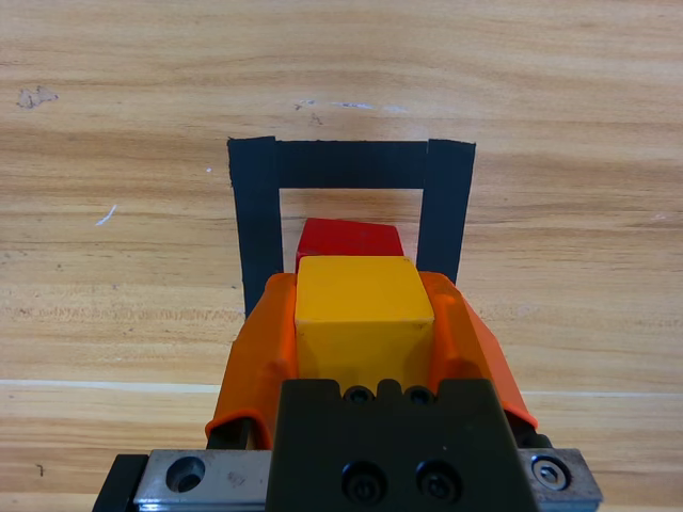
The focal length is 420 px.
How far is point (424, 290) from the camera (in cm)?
12.7
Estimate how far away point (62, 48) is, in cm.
16.0
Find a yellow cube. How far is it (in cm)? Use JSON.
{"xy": [364, 315], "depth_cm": 11.7}
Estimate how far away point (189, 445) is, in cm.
24.7
